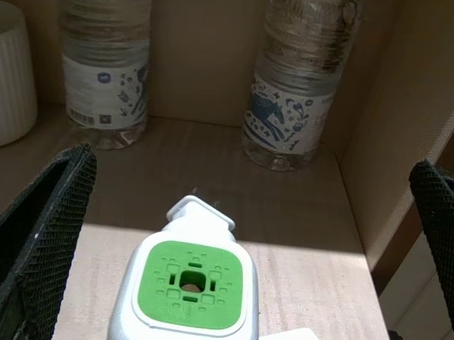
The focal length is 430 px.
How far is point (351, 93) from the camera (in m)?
0.362
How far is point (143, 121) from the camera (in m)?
0.364
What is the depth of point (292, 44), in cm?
30.0
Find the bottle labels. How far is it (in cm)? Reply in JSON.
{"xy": [280, 113], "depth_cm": 33.0}
